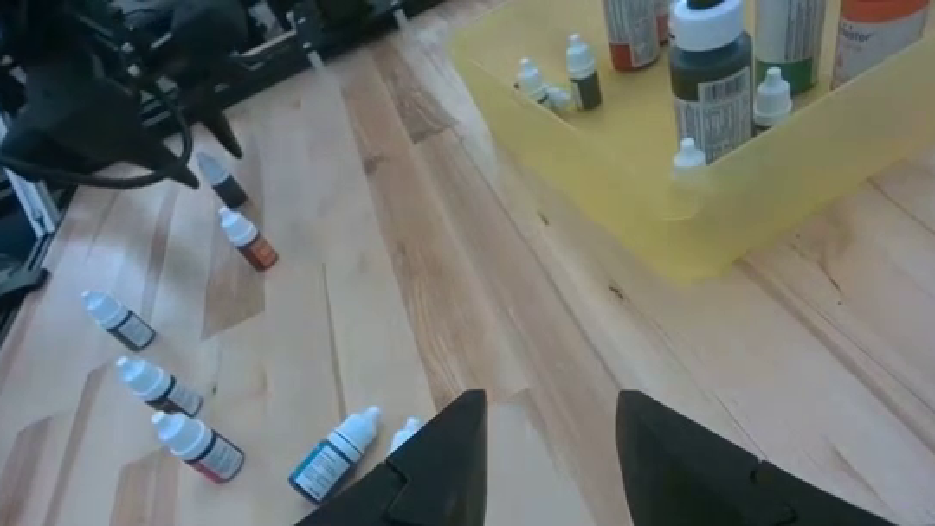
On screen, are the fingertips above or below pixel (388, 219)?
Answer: In the picture, the fingertips are below pixel (388, 219).
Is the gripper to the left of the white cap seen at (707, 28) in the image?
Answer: Yes.
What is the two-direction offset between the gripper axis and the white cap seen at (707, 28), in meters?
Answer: Go 0.077 m to the right and 0.086 m up.
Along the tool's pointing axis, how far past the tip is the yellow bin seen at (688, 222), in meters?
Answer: Close to 0.132 m.
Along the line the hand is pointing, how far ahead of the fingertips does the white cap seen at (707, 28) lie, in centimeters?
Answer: About 17.0 cm along the axis.
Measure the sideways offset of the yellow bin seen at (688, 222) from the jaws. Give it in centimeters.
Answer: Close to 6.6 cm to the right.
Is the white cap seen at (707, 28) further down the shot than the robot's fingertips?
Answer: No.
